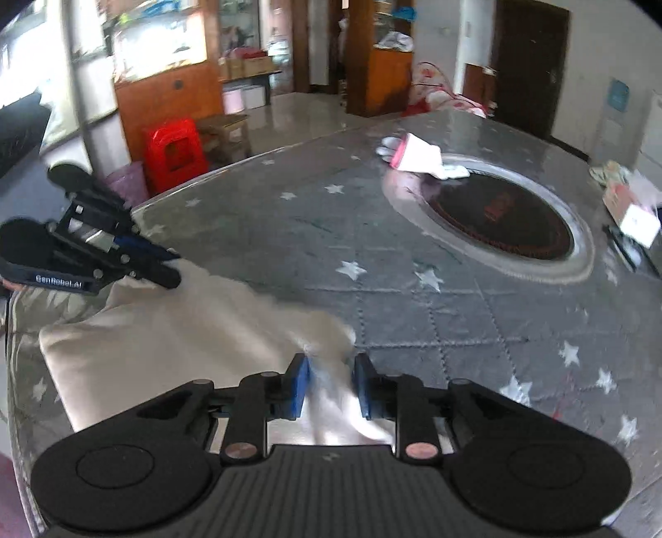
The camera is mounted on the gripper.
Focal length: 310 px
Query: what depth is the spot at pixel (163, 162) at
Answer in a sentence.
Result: The depth of the spot at pixel (163, 162) is 142.2 centimeters.
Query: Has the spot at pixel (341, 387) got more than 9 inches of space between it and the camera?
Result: nope
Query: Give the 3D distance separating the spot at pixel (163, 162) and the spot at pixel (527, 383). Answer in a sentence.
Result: The spot at pixel (527, 383) lies at a distance from the spot at pixel (163, 162) of about 183.1 centimeters.
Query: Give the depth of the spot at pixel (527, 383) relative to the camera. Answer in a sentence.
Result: The spot at pixel (527, 383) is at a depth of 18.1 centimeters.
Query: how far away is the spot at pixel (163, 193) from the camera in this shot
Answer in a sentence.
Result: The spot at pixel (163, 193) sits 38.0 centimeters from the camera.
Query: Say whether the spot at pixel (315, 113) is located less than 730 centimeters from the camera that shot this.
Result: yep
